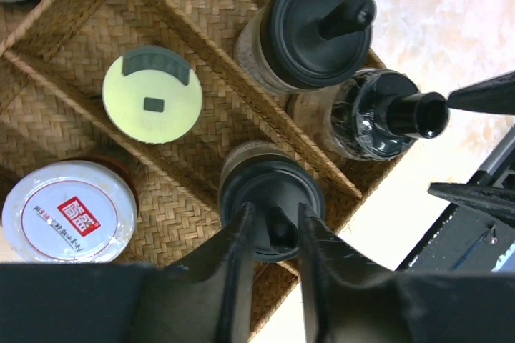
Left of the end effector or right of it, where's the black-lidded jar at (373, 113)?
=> Right, I think.
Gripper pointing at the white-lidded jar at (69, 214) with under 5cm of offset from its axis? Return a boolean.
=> false
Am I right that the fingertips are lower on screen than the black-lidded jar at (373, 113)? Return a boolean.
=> True.
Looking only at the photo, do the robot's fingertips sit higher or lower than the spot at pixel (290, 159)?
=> In the photo, the robot's fingertips appear lower than the spot at pixel (290, 159).
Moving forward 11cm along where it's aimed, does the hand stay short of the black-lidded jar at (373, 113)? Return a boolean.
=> false
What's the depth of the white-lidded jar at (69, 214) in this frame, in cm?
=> Depth: 16.1cm.
